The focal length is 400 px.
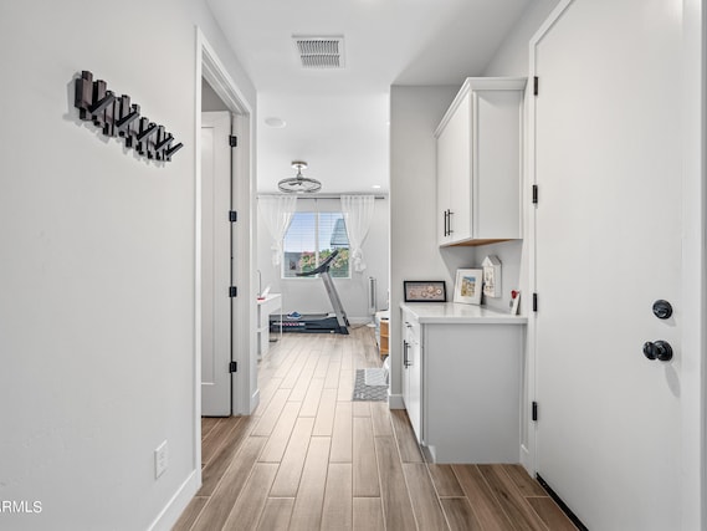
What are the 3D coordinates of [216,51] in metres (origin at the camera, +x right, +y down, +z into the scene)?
(-0.81, -1.26, 2.35)

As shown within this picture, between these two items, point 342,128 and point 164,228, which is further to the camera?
point 342,128

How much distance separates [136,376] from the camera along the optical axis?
4.74 feet

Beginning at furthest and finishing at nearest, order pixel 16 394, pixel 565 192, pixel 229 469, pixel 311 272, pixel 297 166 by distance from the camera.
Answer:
1. pixel 311 272
2. pixel 297 166
3. pixel 229 469
4. pixel 565 192
5. pixel 16 394

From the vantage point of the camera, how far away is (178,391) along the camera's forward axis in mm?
1810

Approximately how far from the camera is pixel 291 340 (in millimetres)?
6274

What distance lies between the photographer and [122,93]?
1.35m

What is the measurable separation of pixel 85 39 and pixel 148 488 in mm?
1554

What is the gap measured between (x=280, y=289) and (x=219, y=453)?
5.66 m

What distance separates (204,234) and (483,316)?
207 cm

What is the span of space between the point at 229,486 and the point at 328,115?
3163 millimetres

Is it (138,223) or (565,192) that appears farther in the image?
(565,192)

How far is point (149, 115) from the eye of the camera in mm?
1543

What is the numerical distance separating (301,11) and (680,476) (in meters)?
2.66

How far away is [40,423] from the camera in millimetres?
995

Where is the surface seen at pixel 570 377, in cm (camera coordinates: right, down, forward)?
(97, 50, 179)

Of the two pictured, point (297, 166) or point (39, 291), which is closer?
point (39, 291)

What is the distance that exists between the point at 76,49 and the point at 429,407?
2.18m

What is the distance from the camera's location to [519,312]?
231cm

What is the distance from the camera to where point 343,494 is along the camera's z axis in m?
1.94

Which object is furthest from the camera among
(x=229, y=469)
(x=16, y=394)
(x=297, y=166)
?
(x=297, y=166)

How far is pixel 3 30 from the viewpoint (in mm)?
870

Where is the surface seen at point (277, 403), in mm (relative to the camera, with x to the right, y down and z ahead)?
(-624, 1134, 3279)
